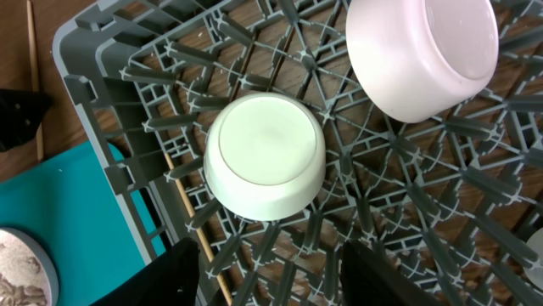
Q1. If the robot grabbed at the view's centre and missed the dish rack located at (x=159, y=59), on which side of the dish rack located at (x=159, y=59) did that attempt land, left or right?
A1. right

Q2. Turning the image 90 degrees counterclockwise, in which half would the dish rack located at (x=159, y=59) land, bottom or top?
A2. bottom

